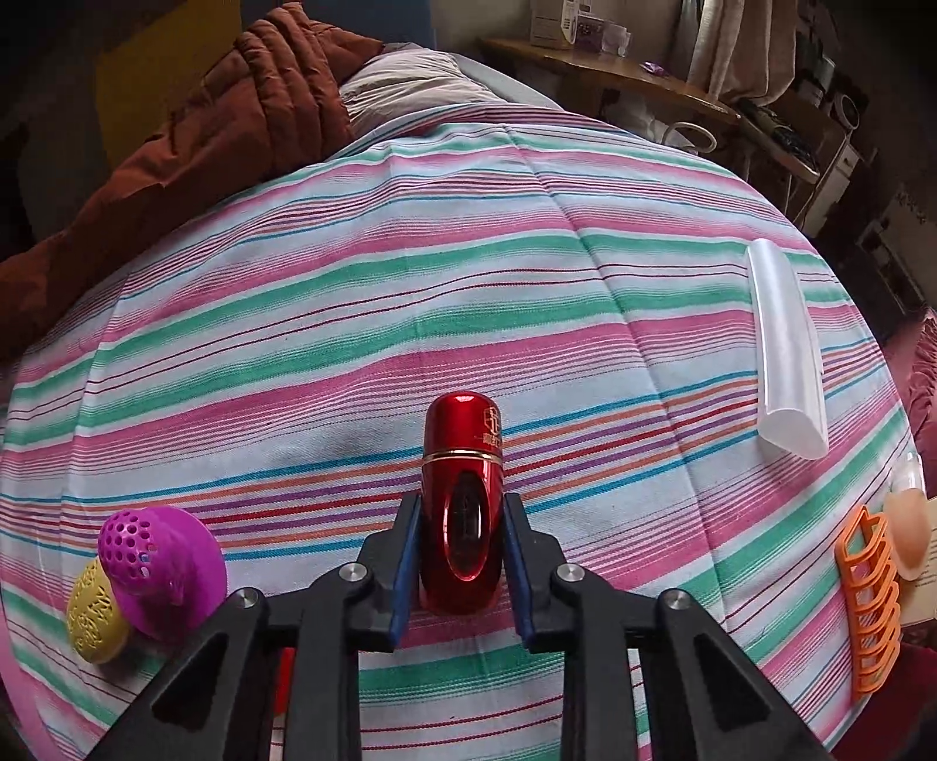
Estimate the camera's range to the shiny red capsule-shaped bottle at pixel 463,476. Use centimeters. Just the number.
11
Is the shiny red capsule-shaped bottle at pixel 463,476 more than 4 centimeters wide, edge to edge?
nope
